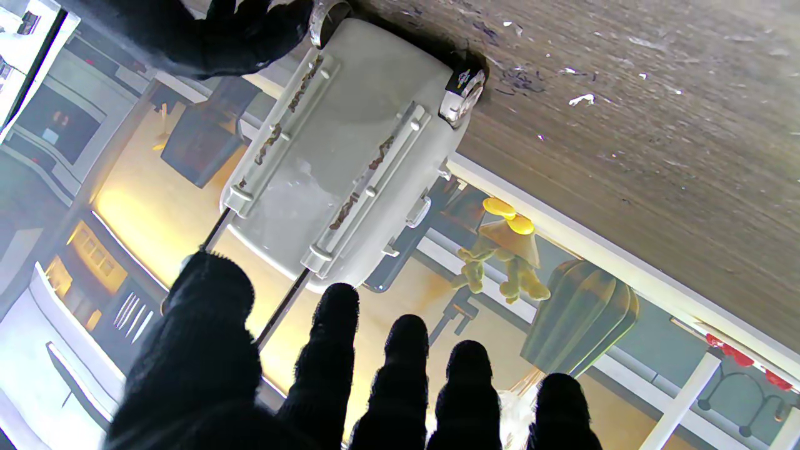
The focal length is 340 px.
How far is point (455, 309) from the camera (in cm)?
59.4
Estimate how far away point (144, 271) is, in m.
0.741
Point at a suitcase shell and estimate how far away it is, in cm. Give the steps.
Location: (337, 170)
Endpoints: (280, 270), (418, 48)
Apparent size = √((418 − 280)² + (270 − 48)²) = 261 px
Actual size ≈ 26.8 cm
Distance from the camera = focal length × actual size ÷ apparent size = 340 × 26.8 ÷ 261 = 34.9 cm
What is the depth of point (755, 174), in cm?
24.3
